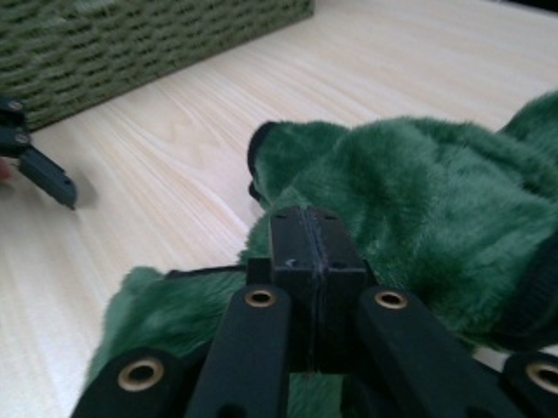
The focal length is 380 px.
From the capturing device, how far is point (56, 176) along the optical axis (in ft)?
0.73

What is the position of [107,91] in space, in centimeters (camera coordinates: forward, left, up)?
(32.1, 14.9, 10.2)

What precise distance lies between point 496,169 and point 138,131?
248 millimetres

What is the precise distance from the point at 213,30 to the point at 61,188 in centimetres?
21.2

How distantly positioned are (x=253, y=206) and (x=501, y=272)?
14.3 cm

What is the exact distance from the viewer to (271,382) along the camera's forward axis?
0.05 metres

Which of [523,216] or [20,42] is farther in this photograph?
[20,42]

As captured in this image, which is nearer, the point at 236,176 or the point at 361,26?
the point at 236,176

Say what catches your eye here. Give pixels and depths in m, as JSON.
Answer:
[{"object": "fleece", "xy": [435, 190], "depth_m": 0.143}]

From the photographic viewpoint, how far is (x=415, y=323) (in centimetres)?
6.5

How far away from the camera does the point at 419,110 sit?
28.5cm

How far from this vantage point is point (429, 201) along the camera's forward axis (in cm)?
14.2

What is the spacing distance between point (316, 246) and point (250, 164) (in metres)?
0.12

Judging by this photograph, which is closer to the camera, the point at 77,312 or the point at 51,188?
the point at 77,312

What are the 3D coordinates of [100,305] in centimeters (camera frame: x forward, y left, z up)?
(19.5, 9.5, -5.1)

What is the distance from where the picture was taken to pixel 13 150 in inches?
8.51

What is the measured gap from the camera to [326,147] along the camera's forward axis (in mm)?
192

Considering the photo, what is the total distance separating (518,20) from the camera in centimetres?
36.6
